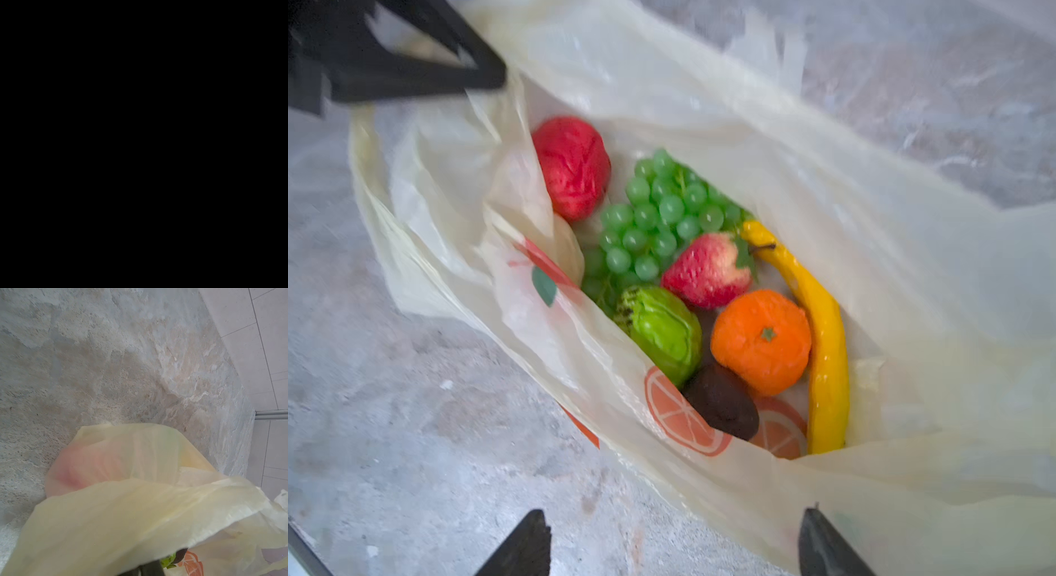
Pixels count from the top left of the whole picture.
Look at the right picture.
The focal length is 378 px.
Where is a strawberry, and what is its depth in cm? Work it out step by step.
Position in the image: (711, 270)
Edge pixels: (686, 248), (740, 294)
Apparent size = sqrt((740 - 686)^2 + (294 - 248)^2) = 71 px
True size ≈ 5.0 cm
Depth = focal length * true size / apparent size = 378 * 5.0 / 71 = 26.6 cm
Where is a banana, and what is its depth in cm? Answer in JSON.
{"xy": [823, 349], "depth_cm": 27.2}
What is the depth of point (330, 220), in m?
0.334
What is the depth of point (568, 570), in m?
0.259
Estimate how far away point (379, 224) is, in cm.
19.8
